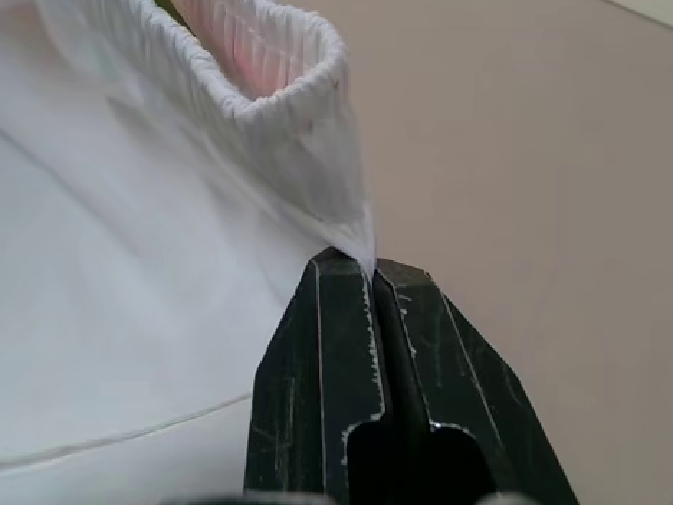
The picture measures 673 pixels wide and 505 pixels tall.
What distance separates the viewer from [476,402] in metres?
0.062

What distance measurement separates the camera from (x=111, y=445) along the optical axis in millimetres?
143

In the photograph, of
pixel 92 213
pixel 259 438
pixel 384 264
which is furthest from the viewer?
pixel 92 213

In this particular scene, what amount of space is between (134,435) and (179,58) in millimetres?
102

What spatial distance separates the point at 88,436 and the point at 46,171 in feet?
0.282

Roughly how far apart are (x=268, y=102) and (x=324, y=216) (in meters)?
0.019

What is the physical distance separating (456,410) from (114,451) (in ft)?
0.368

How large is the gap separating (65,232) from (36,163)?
30mm

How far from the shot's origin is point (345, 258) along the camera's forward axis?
0.257 feet

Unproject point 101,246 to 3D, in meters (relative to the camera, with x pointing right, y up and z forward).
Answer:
(-0.069, 0.002, 0.164)

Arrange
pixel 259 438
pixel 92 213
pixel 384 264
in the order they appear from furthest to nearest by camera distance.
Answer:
pixel 92 213, pixel 384 264, pixel 259 438

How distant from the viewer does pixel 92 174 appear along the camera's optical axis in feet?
0.566

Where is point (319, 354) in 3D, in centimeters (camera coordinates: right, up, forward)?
(-0.2, -1.1, 6.5)

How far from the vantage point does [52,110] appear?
18.5cm

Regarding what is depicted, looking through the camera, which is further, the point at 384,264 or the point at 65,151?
the point at 65,151

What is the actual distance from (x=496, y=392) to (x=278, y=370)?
24 mm

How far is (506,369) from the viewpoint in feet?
0.216

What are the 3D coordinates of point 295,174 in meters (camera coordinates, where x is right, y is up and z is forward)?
(-0.006, 0.011, 0.078)

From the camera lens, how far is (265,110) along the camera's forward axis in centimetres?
7.0

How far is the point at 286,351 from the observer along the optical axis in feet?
0.215

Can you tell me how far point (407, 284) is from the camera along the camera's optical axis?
0.245 ft

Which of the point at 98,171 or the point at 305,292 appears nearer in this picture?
the point at 305,292
